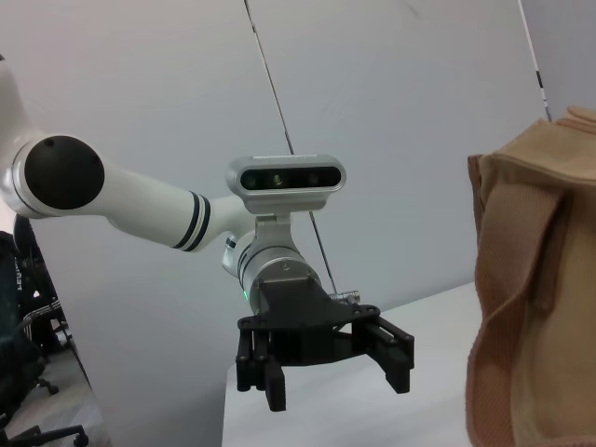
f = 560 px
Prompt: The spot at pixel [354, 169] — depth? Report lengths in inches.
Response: approx. 34.9 inches

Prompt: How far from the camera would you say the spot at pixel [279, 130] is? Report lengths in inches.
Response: approx. 33.8 inches

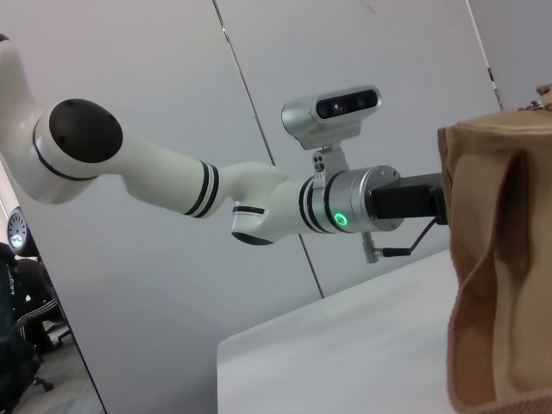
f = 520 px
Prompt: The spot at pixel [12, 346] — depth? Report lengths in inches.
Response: approx. 98.1 inches

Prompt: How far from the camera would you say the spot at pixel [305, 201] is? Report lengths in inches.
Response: approx. 21.6 inches

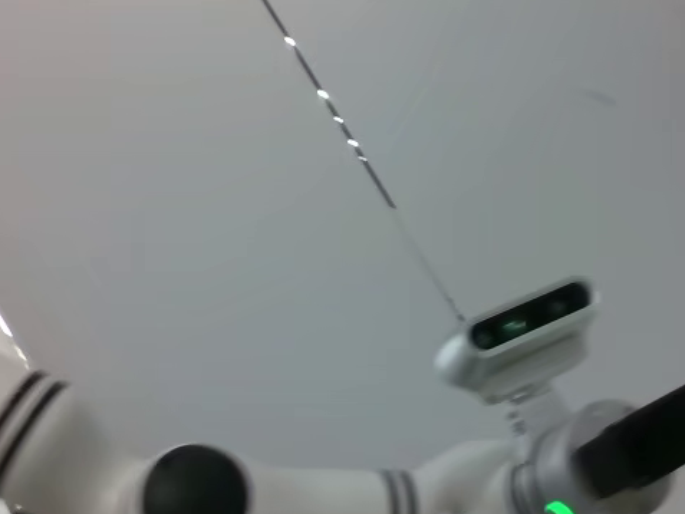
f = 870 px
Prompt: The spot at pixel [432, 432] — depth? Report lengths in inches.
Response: approx. 34.5 inches

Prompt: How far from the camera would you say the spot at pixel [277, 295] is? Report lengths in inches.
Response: approx. 34.7 inches

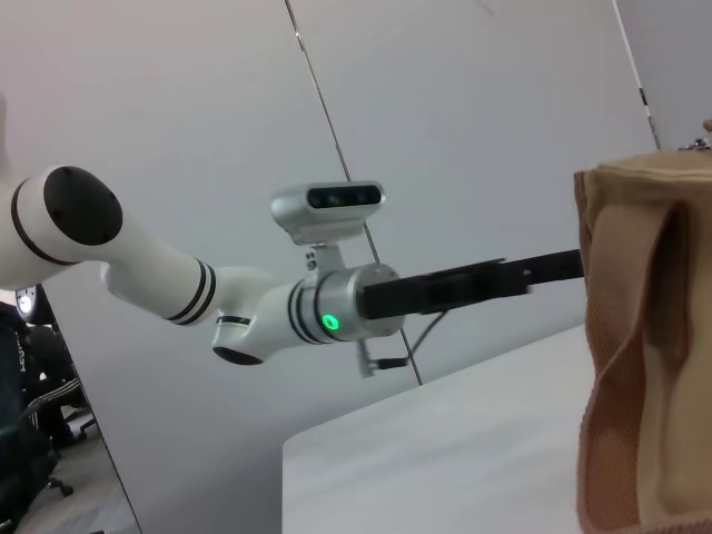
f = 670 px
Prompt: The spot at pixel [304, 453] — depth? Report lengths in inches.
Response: approx. 31.4 inches

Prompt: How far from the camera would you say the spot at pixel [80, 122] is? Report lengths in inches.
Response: approx. 31.7 inches

